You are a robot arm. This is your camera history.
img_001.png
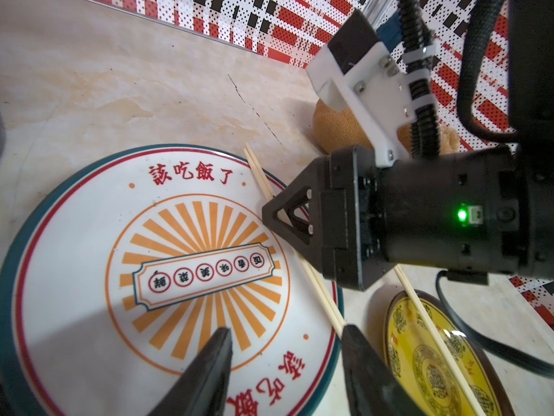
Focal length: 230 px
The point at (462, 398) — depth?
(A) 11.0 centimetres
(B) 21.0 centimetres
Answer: (B)
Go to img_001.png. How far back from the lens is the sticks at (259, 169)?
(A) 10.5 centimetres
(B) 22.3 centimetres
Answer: (B)
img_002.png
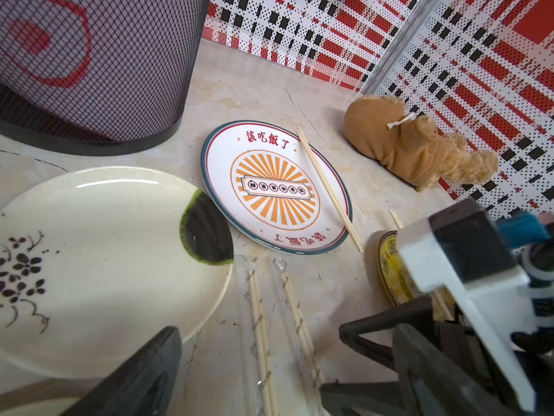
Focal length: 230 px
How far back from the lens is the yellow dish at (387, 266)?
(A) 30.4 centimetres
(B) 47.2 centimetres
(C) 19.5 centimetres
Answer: (A)
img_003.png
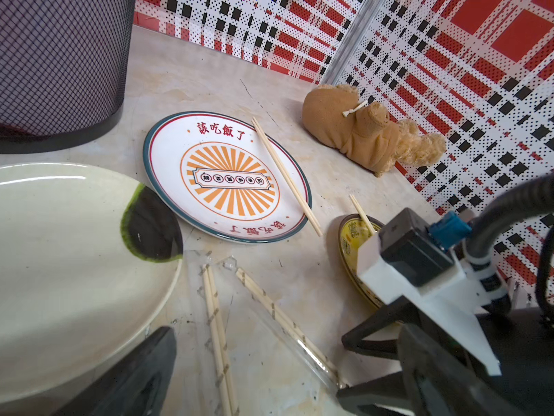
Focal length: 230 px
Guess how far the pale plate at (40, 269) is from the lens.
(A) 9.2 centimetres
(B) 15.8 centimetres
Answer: (B)
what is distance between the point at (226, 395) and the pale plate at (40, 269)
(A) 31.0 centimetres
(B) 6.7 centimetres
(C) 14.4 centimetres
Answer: (C)
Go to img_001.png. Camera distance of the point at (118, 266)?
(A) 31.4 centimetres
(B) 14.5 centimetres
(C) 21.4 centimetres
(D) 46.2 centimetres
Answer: (B)
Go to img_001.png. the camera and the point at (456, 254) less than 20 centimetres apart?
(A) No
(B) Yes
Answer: (B)
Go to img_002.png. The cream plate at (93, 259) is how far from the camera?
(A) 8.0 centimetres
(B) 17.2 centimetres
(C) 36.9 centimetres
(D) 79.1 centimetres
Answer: (B)
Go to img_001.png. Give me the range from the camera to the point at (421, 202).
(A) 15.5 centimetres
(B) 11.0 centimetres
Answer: (B)
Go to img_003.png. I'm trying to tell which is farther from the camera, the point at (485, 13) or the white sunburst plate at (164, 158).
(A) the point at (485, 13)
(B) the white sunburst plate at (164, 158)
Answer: (A)
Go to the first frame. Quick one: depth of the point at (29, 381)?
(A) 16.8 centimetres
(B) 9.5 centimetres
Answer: (B)
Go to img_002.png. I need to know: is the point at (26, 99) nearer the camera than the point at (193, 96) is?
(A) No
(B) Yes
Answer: (B)
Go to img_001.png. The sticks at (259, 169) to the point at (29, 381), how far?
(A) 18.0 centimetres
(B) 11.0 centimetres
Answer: (A)
